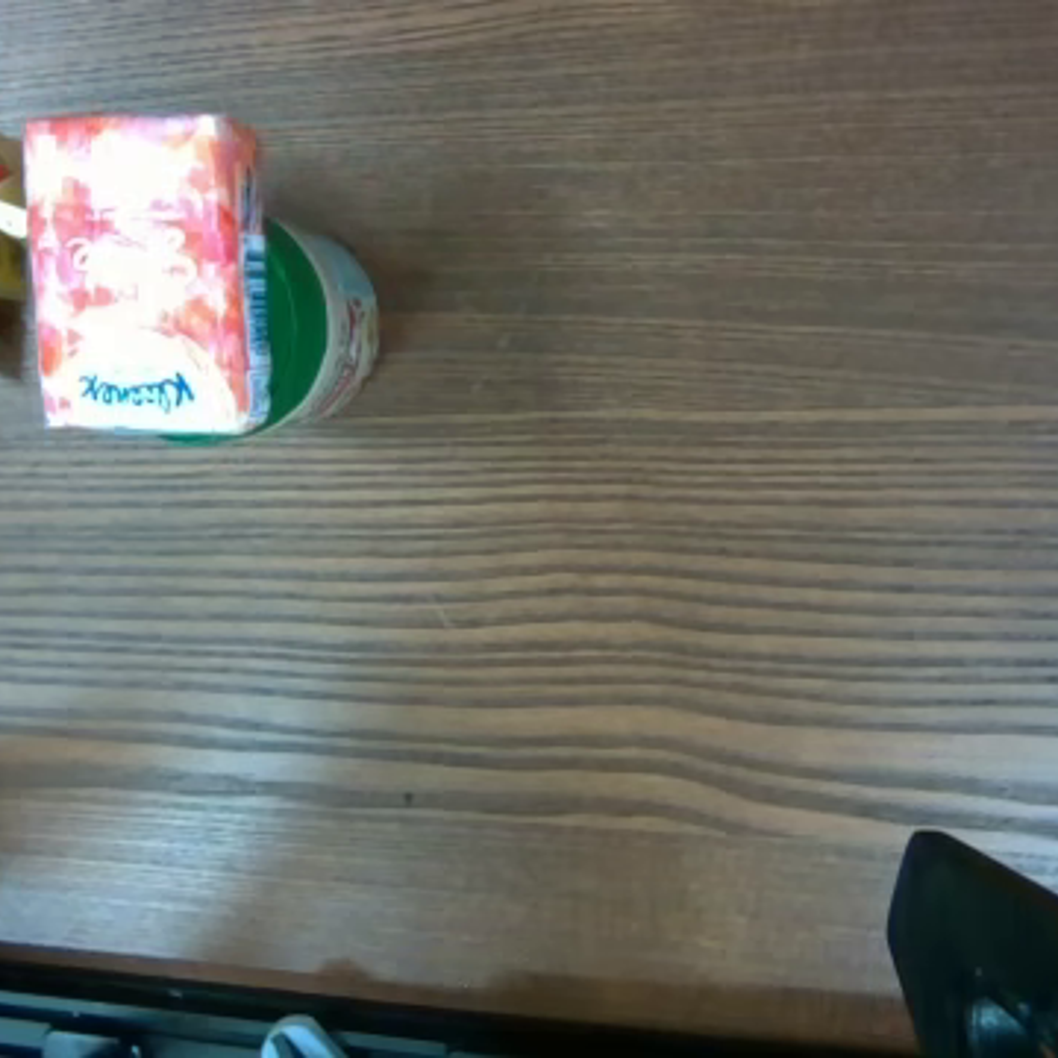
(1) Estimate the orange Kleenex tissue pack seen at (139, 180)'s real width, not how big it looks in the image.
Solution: About 5.6 centimeters
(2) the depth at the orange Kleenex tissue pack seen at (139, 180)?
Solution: About 22.1 centimeters
